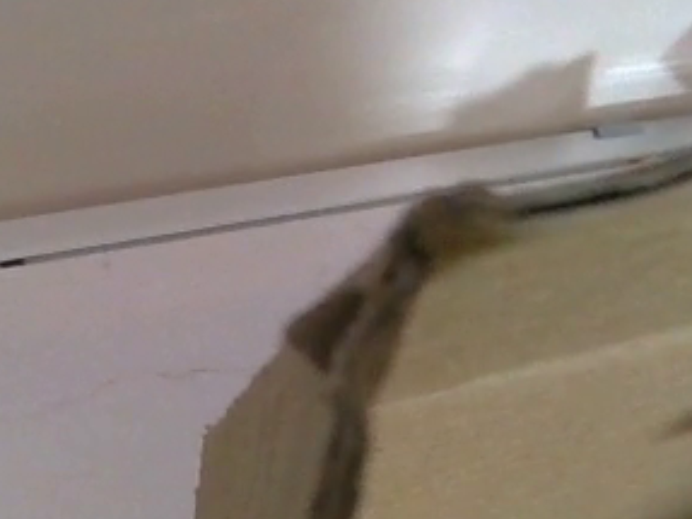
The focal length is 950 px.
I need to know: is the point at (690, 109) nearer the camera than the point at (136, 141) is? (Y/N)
N
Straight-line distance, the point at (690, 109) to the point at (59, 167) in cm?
roughly 31.8 cm
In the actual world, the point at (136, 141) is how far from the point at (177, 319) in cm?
roughly 8.4 cm
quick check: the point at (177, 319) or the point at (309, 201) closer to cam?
the point at (177, 319)
